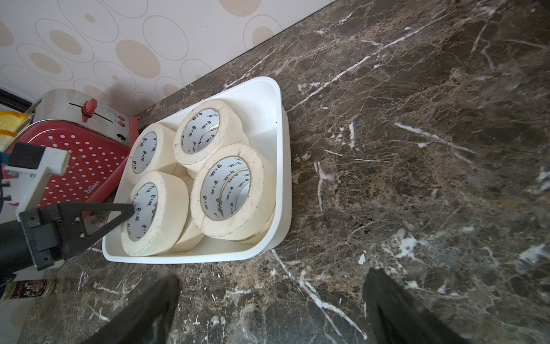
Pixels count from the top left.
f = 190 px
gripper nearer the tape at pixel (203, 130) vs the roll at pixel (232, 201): roll
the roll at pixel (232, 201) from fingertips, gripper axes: 6.9 cm left, then 9.2 cm down, then 19.4 cm forward
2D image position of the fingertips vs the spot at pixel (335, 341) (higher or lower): higher
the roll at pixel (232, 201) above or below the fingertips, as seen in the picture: above
